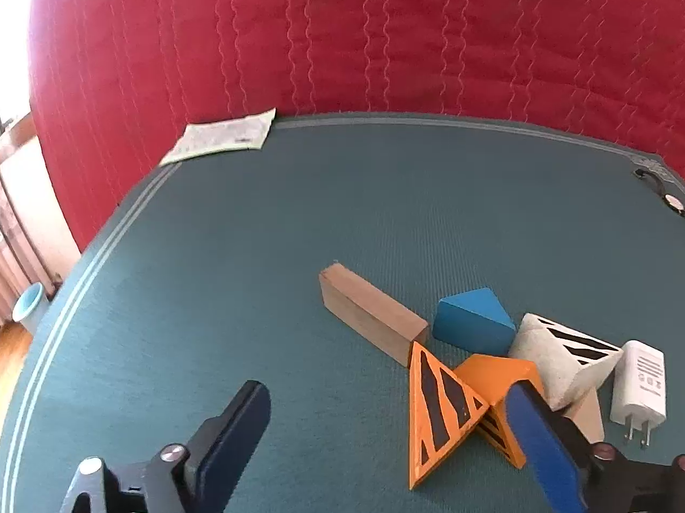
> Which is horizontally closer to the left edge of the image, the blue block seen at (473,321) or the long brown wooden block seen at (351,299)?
The long brown wooden block.
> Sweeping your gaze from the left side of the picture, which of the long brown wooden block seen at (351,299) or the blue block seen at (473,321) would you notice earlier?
The long brown wooden block.
